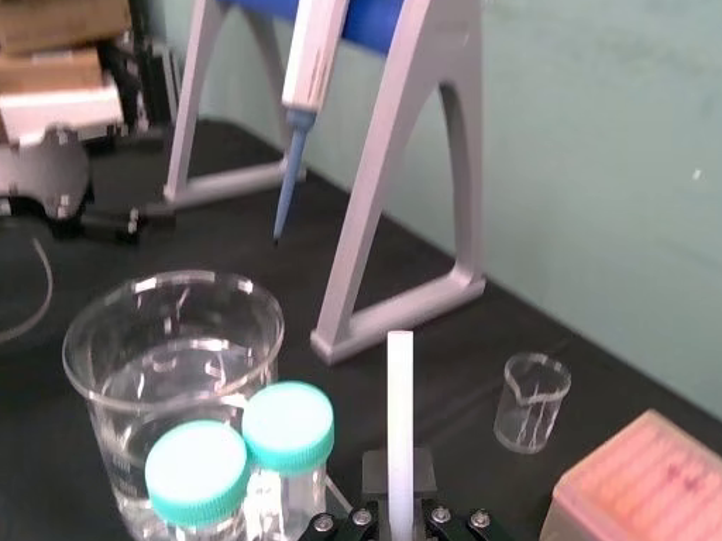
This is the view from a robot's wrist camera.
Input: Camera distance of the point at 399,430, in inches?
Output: 6.0 inches
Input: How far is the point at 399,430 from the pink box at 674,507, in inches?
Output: 7.6 inches
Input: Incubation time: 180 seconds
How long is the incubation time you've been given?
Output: The incubation time is 180 seconds.
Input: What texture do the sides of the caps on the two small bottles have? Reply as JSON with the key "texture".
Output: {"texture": "ridged"}
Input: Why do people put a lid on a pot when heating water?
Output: A lid traps heat and steam, so the water boils faster.
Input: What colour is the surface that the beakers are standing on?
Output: Black
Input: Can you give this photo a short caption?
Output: Lab glassware and hanging pipette
